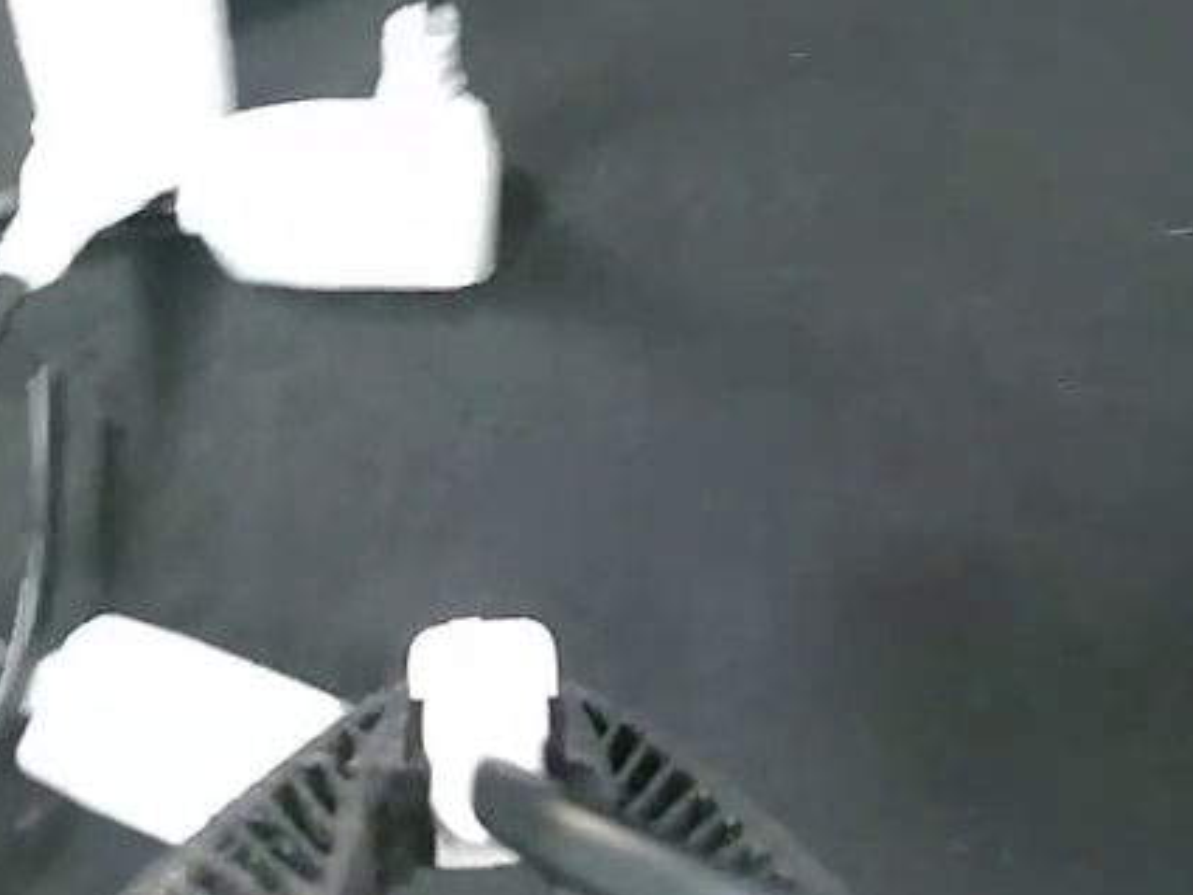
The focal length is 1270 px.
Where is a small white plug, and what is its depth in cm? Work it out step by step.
Location: (484, 669)
Endpoints: (422, 743), (548, 743)
Span in pixels = 548 - 422 = 126 px
Real span ≈ 1.3 cm
Distance = focal length · real span / span in pixels = 1270 · 1.3 / 126 = 13.1 cm
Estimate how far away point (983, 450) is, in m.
0.223
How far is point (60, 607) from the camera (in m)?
0.231
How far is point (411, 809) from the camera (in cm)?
12.2
